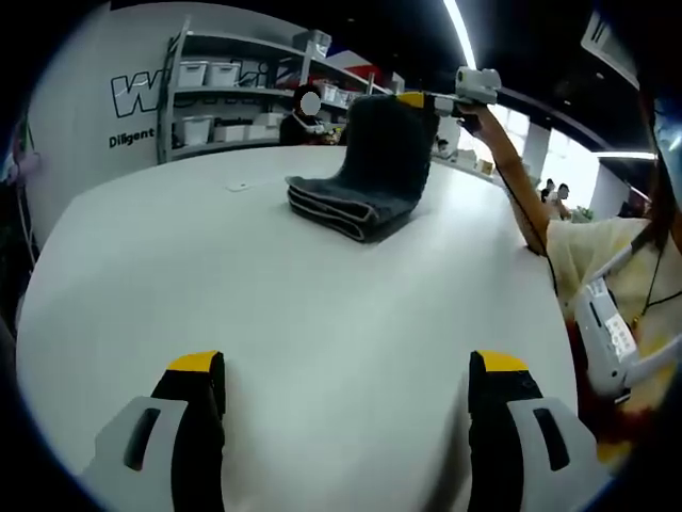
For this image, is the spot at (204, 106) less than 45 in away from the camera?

no

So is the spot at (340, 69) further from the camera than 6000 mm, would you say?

no

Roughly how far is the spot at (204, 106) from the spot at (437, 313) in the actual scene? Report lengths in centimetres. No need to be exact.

284 cm

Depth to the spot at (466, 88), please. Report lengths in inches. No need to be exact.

10 in

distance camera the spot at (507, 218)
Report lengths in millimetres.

549 mm

